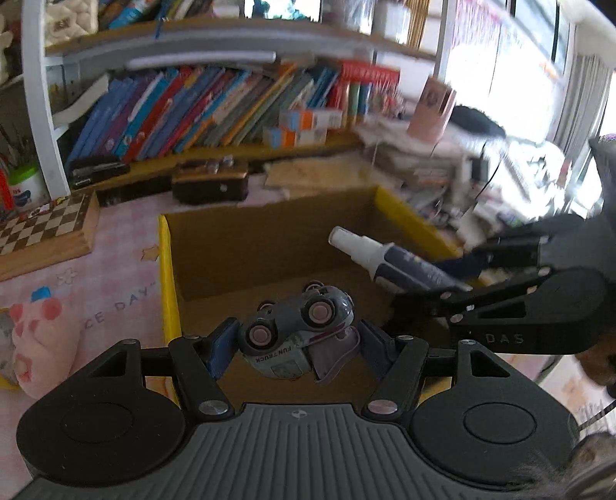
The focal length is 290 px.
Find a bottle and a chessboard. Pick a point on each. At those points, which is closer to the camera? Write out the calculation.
Bottle: at (392, 266), depth ≈ 19.3 cm
Chessboard: at (56, 235), depth ≈ 31.4 cm
Comparison: 19.3 < 31.4
Answer: bottle
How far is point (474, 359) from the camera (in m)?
0.079
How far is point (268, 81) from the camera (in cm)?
55.3
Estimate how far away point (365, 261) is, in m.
0.210
